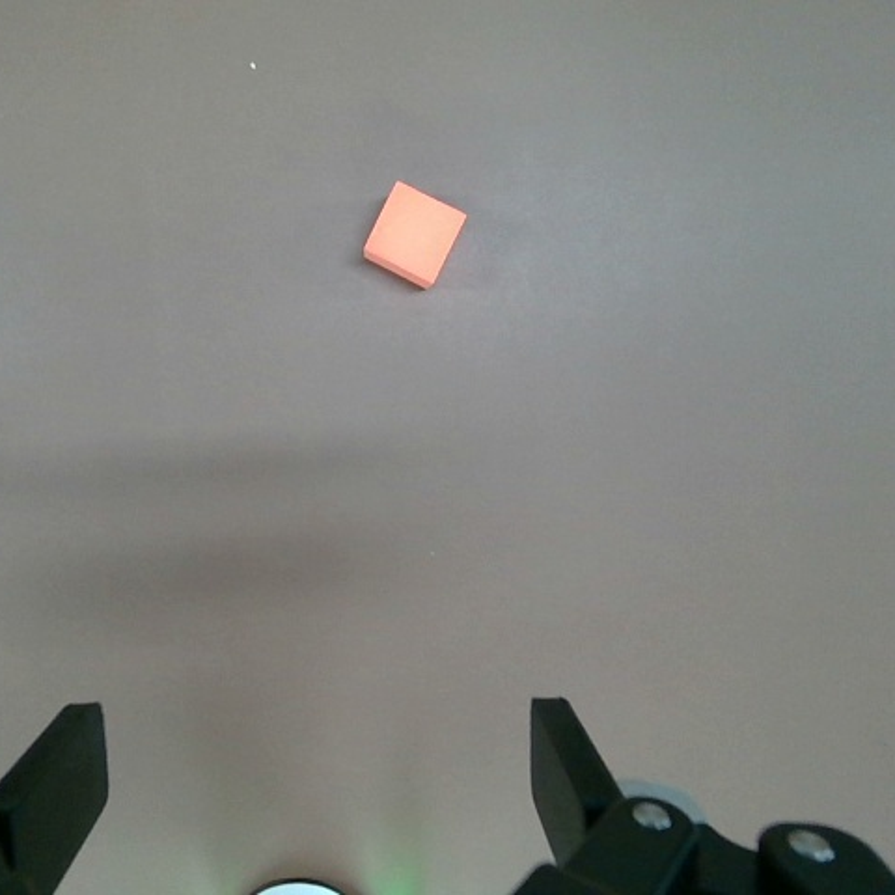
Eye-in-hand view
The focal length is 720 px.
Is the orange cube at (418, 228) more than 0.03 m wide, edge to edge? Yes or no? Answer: yes
